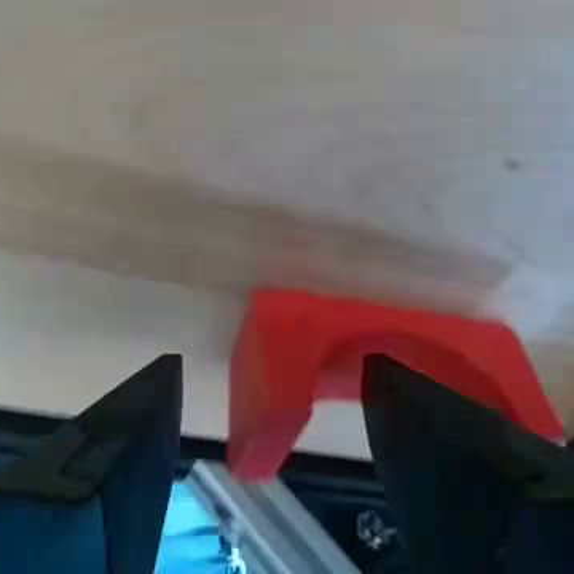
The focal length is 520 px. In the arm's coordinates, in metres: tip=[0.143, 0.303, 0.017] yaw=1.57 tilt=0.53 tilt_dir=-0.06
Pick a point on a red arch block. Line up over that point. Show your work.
Red arch block: pixel (311, 334)
Where the gripper would land: (282, 376)
Error right in the image ≈ 0.006 m
Error up in the image ≈ 0.009 m
Image right, in the arm's axes = (cos(yaw), sin(yaw)) = (cos(1.57), sin(1.57)) = (0.001, 1.000)
Image up, in the arm's axes = (-sin(yaw), cos(yaw)) = (-1.000, 0.001)
Move = error right × image right + error up × image up = 0.006 × (0.001, 1.000) + 0.009 × (-1.000, 0.001) = (-0.009, 0.006) m
New position = tip + move = (0.143, 0.303) + (-0.009, 0.006) = (0.134, 0.309) m
Distance to move = √((-0.009)² + 0.006²) = 0.011 m
Lined up already (within 0.02 m)? 0.011 < 0.02, so yes
